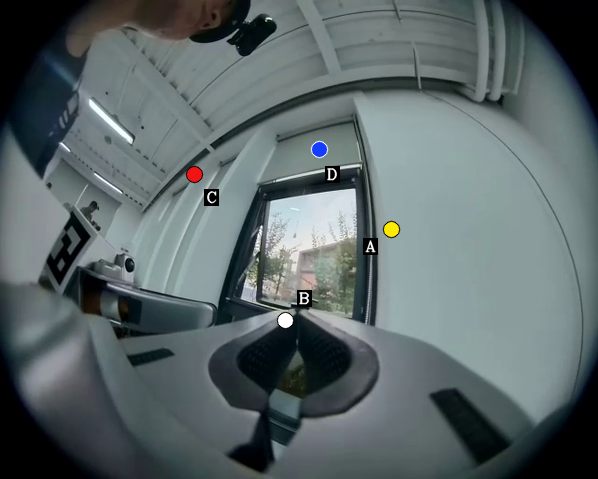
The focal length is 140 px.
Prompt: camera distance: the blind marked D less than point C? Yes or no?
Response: Yes

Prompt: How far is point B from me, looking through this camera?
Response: 93 millimetres

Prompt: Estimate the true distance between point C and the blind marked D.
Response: 2103 millimetres

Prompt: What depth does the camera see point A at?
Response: 287 millimetres

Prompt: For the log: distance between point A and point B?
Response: 303 millimetres

